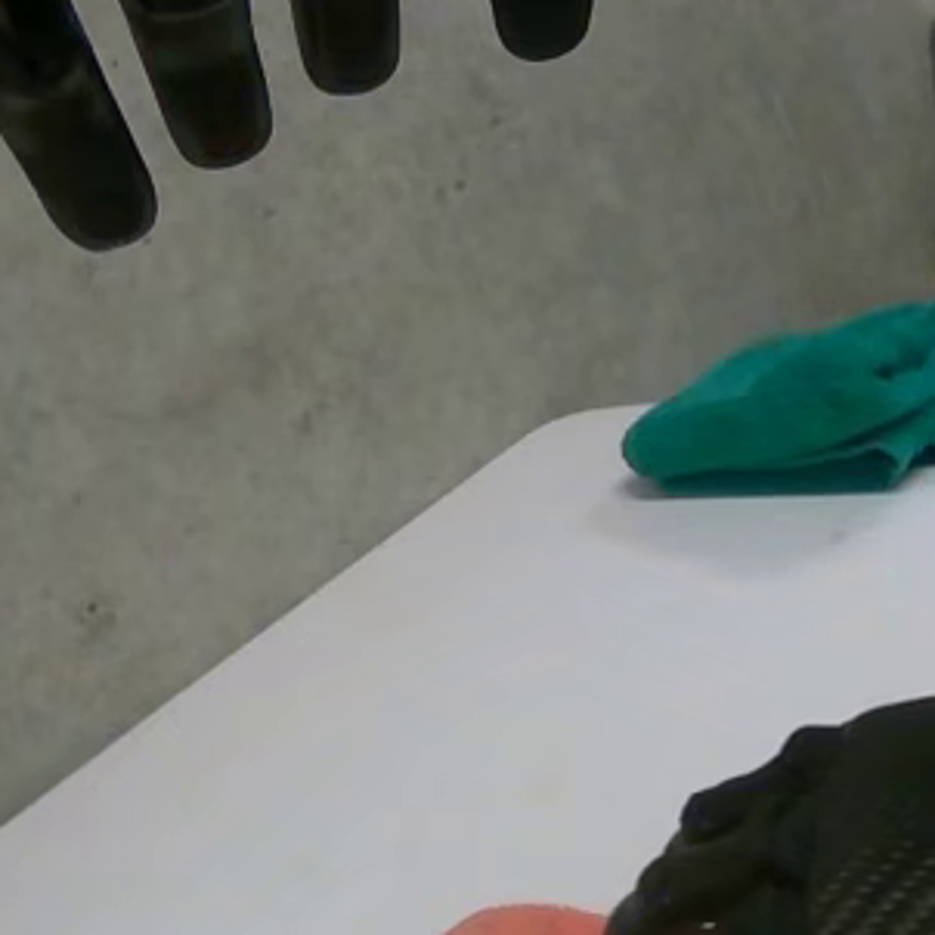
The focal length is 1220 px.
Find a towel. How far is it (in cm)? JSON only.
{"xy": [880, 394], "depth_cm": 62.8}
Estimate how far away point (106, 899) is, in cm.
56.9
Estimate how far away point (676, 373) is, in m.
1.199
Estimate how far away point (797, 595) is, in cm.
59.7
